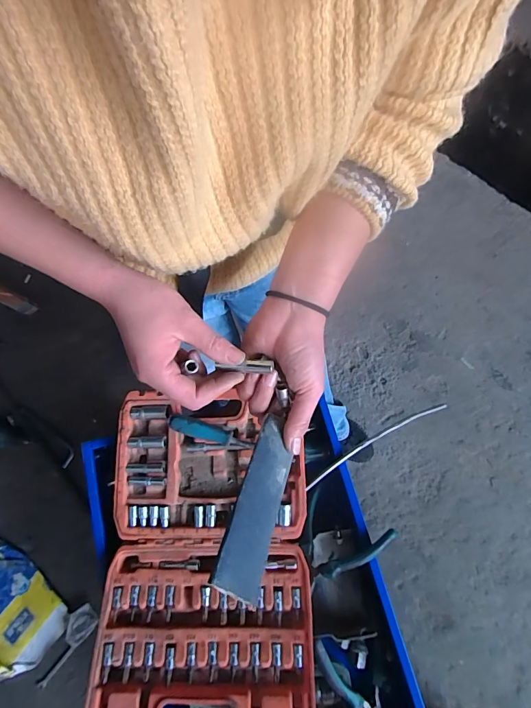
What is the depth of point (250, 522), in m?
0.31
